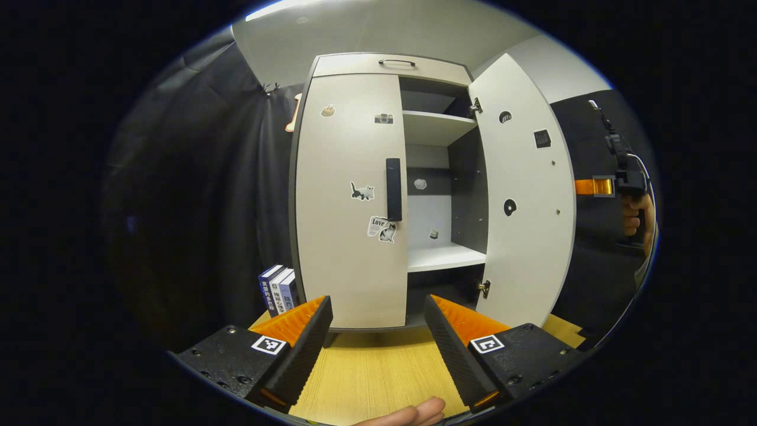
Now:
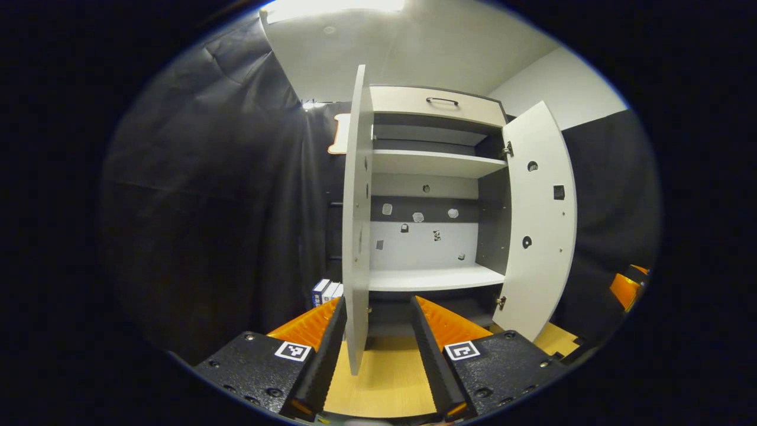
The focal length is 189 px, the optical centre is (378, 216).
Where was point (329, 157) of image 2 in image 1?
[287, 134]
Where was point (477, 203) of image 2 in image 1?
[448, 173]
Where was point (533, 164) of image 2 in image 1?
[506, 114]
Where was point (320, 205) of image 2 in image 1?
[278, 186]
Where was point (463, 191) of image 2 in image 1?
[431, 160]
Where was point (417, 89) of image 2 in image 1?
[371, 54]
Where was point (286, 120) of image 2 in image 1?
[243, 101]
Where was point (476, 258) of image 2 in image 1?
[452, 236]
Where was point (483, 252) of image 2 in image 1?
[459, 228]
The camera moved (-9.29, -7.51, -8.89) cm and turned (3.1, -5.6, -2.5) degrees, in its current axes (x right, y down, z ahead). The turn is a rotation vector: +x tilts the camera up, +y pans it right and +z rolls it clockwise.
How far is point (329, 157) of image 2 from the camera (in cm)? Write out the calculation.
Match in image 1: (287, 134)
Lens distortion: too large to triangulate
Estimated depth: about 96.1 cm
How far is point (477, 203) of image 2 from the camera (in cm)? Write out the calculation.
Match in image 1: (448, 173)
Lens distortion: too large to triangulate
Estimated depth: about 78.5 cm
